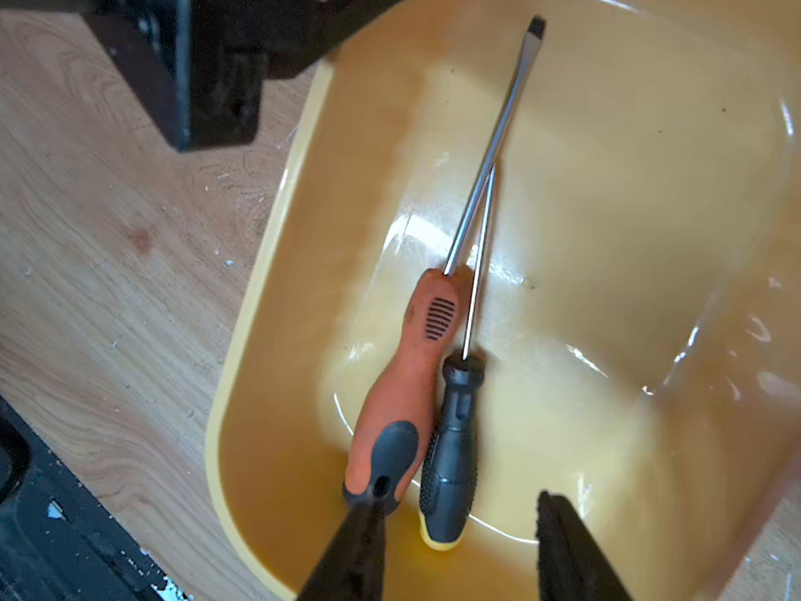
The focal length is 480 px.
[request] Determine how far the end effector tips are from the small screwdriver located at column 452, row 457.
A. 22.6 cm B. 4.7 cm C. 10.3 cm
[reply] C
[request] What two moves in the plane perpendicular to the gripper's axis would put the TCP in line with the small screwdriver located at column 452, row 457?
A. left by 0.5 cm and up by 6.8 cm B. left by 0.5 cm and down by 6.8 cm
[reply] B
